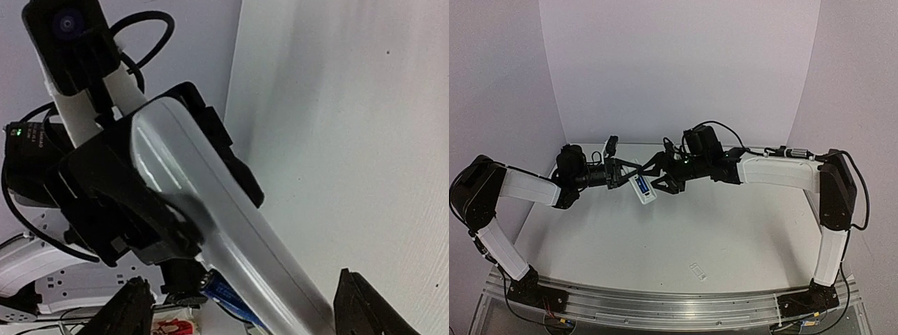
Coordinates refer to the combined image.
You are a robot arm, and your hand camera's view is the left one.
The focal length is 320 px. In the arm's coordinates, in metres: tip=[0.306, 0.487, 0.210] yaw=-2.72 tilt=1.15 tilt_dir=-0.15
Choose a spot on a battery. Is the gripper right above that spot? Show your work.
Battery: pixel (230, 295)
Spot straight below the gripper: (243, 294)
Offset right in the image ~ -0.006 m
Offset up in the image ~ -0.002 m
Image right, in the arm's axes = (cos(yaw), sin(yaw)) = (cos(-2.72), sin(-2.72)) = (-0.912, -0.409)
Image up, in the arm's axes = (-sin(yaw), cos(yaw)) = (0.409, -0.912)
Move = offset right * image right + offset up * image up = -0.006 * (-0.912, -0.409) + (-0.002) * (0.409, -0.912) = (0.005, 0.004) m
Goal = tip + move = (0.306, 0.487) + (0.005, 0.004) = (0.311, 0.491) m
Distance to move = sqrt(0.005**2 + 0.004**2) = 0.006 m
Lined up (within 0.02 m)? 0.006 < 0.02, so yes
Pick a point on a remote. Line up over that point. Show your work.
Remote: pixel (219, 202)
Spot straight below the gripper: (243, 294)
Offset right in the image ~ 0.003 m
Offset up in the image ~ 0.033 m
Image right, in the arm's axes = (cos(yaw), sin(yaw)) = (cos(-2.72), sin(-2.72)) = (-0.912, -0.409)
Image up, in the arm's axes = (-sin(yaw), cos(yaw)) = (0.409, -0.912)
Move = offset right * image right + offset up * image up = 0.003 * (-0.912, -0.409) + 0.033 * (0.409, -0.912) = (0.011, -0.031) m
Goal = tip + move = (0.306, 0.487) + (0.011, -0.031) = (0.317, 0.456) m
Distance to move = sqrt(0.011**2 + (-0.031)**2) = 0.033 m
Lined up before the move (within 0.02 m)? 0.033 >= 0.02, so no
